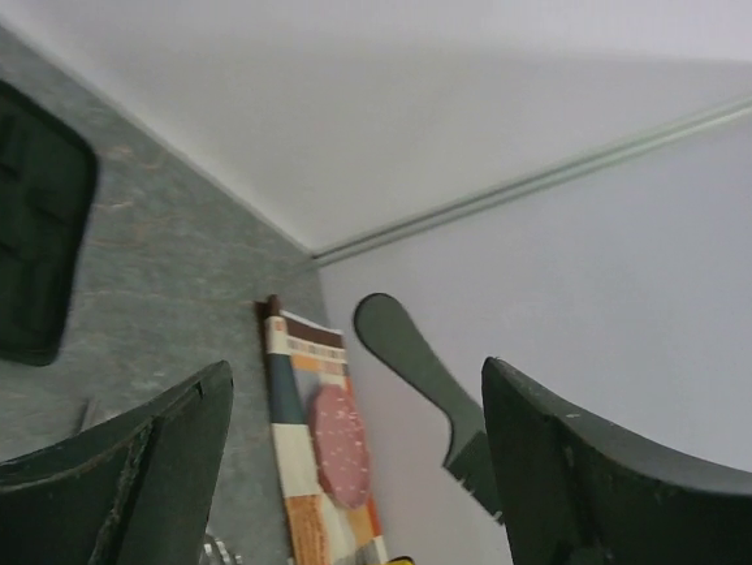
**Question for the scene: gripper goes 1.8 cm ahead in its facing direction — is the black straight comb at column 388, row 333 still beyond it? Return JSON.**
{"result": true}

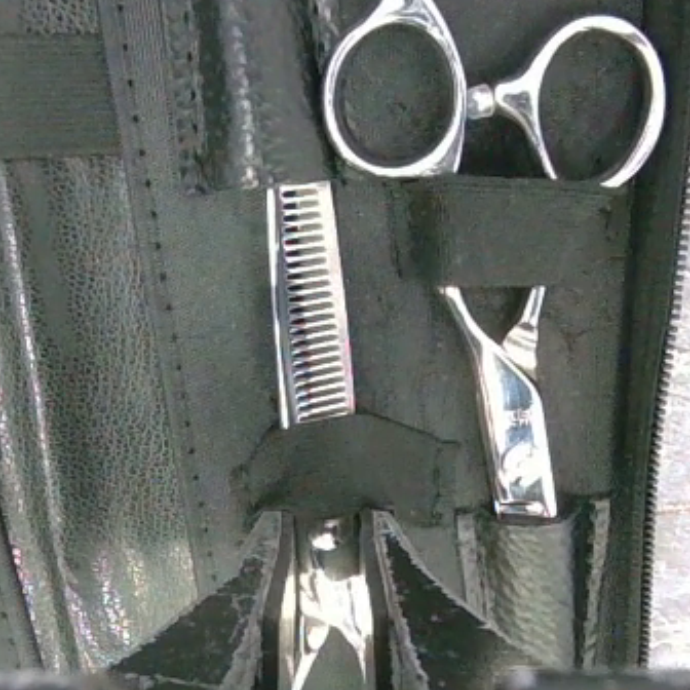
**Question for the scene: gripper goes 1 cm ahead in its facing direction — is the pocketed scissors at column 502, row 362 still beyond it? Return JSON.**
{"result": true}

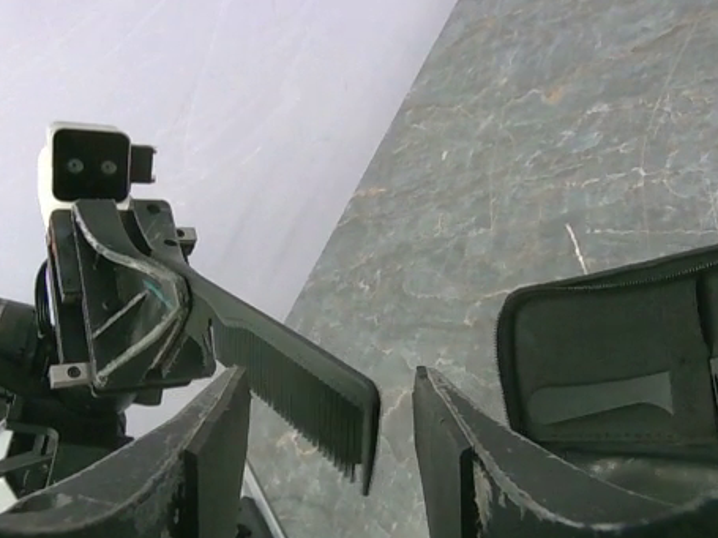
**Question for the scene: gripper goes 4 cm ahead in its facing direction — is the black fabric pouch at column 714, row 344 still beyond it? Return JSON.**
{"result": true}

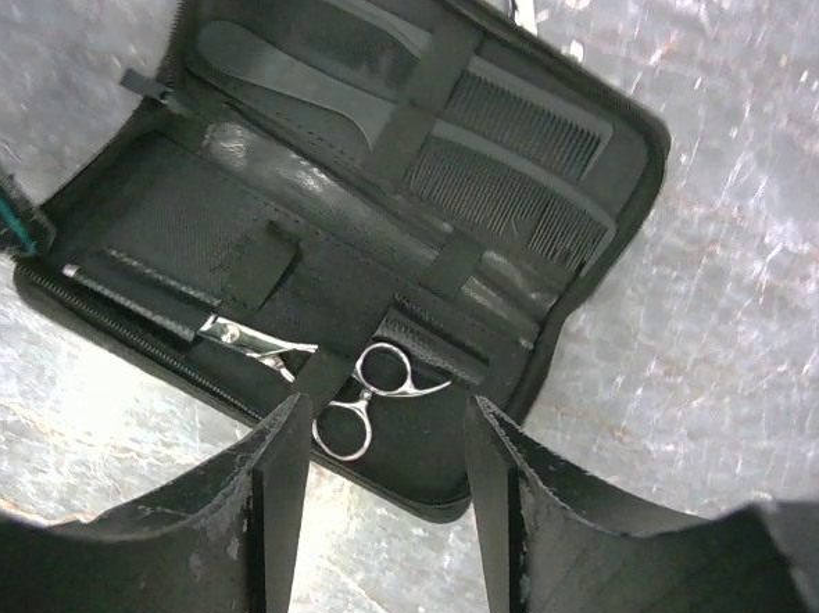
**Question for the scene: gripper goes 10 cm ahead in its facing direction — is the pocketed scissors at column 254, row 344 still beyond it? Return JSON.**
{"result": false}

